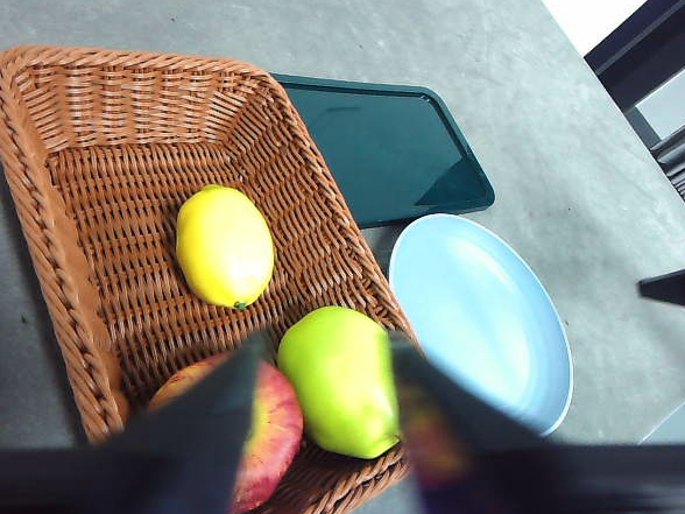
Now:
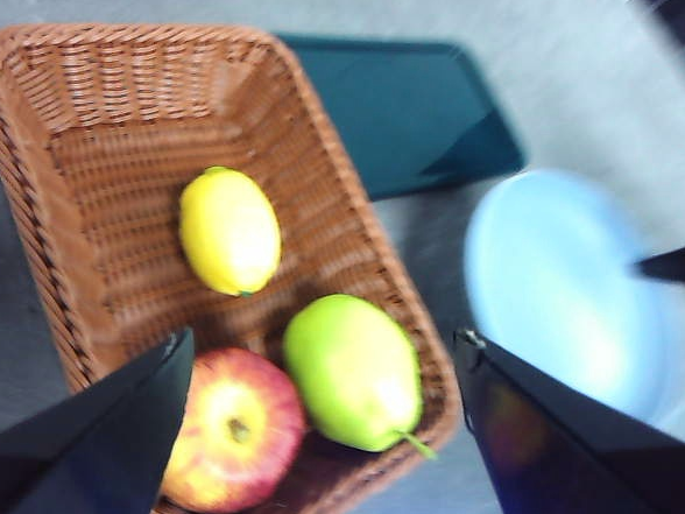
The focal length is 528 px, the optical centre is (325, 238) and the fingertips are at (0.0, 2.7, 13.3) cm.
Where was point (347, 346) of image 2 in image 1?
[344, 351]
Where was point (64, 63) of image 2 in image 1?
[68, 84]
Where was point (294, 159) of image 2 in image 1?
[284, 183]
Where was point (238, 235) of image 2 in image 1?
[236, 245]
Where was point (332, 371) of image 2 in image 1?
[329, 376]
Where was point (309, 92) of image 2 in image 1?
[298, 122]
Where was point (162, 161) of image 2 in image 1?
[156, 182]
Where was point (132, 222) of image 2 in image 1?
[127, 238]
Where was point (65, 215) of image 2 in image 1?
[65, 226]
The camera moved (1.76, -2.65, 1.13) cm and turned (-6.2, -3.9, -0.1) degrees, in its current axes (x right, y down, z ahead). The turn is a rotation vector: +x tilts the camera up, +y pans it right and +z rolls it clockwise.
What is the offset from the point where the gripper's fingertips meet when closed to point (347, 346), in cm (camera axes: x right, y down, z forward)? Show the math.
In image 1: (344, 351)
Lens distortion: small
With the camera's turn undone = (344, 351) rotated by (6.2, 3.9, 0.1) degrees = (379, 293)
Disparity in y = 293 - 346 = -53 px
Pixels from centre = 293 - 238 = 55 px
Depth = (focal length · move down - pixels from centre · move ahead) / disparity = (528 · (-2.65) - 55 · 1.13) / (-53) = (-1399.2 - 62.15) / (-53) = -1461.35 / (-53) = 27.6 cm
Right of the camera = (x - centre x) · depth / focal length = (347 - 325) · 27.6 / 528 = 1.2 cm
Down from the camera = (y - centre y) · depth / focal length = (346 - 238) · 27.6 / 528 = 5.6 cm
From the fingertips = (right, down, depth) - fingertips = (1.2, 5.6, 27.6) - (0.0, 2.7, 13.3) = (1.2, 2.9, 14.3) cm
Between the fingers? no
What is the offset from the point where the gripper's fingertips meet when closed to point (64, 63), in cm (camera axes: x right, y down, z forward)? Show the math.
In image 1: (68, 84)
Lens distortion: small
With the camera's turn undone = (68, 84) rotated by (6.2, 3.9, 0.1) degrees = (103, 25)
Disparity in x = 103 - 64 = 39 px
Pixels from centre = 103 - 325 = -222 px
Depth = (focal length · move right - pixels from centre · move ahead) / disparity = (528 · 1.76 - (-222) · 1.13) / 39 = (929.28 - (-250.86)) / 39 = 1180.14 / 39 = 30.3 cm
Right of the camera = (x - centre x) · depth / focal length = (64 - 325) · 30.3 / 528 = -15.0 cm
Down from the camera = (y - centre y) · depth / focal length = (63 - 238) · 30.3 / 528 = -10.0 cm
From the fingertips = (right, down, depth) - fingertips = (-15.0, -10.0, 30.3) - (0.0, 2.7, 13.3) = (-15.0, -12.7, 17.0) cm
Between the fingers? no
